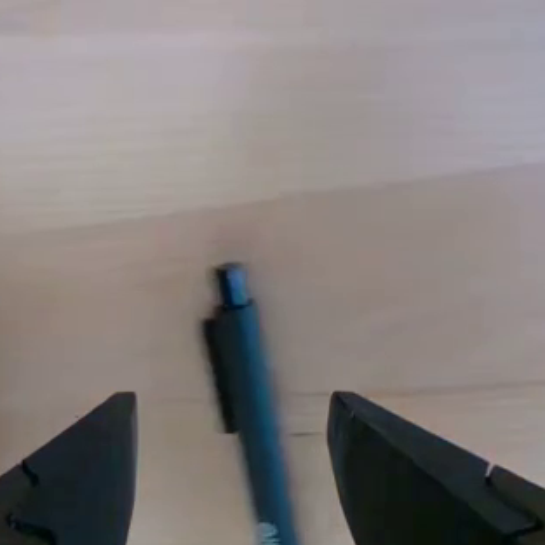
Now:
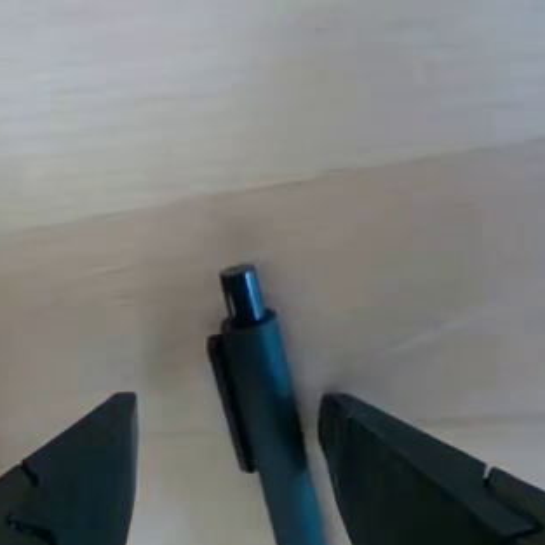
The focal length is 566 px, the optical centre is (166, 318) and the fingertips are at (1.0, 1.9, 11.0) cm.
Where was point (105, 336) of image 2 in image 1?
[116, 318]
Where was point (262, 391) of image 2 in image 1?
[244, 365]
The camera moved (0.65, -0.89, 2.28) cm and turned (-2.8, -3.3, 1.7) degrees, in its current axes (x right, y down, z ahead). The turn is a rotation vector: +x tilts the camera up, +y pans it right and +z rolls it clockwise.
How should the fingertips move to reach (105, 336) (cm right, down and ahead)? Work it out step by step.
Same point in image 1: (116, 318)
Lens distortion: small
With the camera's turn undone = (116, 318) rotated by (2.8, 3.3, -1.7) degrees = (148, 291)
Disparity in y = 291 - 336 = -45 px
Pixels from centre = 291 - 318 = -27 px
Depth = (focal length * move down - pixels from centre * move ahead) / disparity = (566 * (-0.89) - (-27) * 2.28) / (-45) = (-503.74 - (-61.56)) / (-45) = -442.18 / (-45) = 9.8 cm
Right of the camera = (x - centre x) * depth / focal length = (105 - 166) * 9.8 / 566 = -1.1 cm
Down from the camera = (y - centre y) * depth / focal length = (336 - 318) * 9.8 / 566 = 0.3 cm
Offset = (right, down, depth) - fingertips = (-1.1, 0.3, 9.8) - (1.0, 1.9, 11.0) = (-2.1, -1.6, -1.2) cm
Between the fingers? no
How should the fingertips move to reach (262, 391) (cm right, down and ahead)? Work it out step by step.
Same point in image 1: (244, 365)
Lens distortion: small
With the camera's turn undone = (244, 365) rotated by (2.8, 3.3, -1.7) degrees = (278, 335)
Disparity in y = 335 - 391 = -56 px
Pixels from centre = 335 - 318 = 17 px
Depth = (focal length * move down - pixels from centre * move ahead) / disparity = (566 * (-0.89) - 17 * 2.28) / (-56) = (-503.74 - 38.76) / (-56) = -542.5 / (-56) = 9.7 cm
Right of the camera = (x - centre x) * depth / focal length = (262 - 166) * 9.7 / 566 = 1.6 cm
Down from the camera = (y - centre y) * depth / focal length = (391 - 318) * 9.7 / 566 = 1.3 cm
Offset = (right, down, depth) - fingertips = (1.6, 1.3, 9.7) - (1.0, 1.9, 11.0) = (0.6, -0.6, -1.3) cm
Between the fingers? maybe
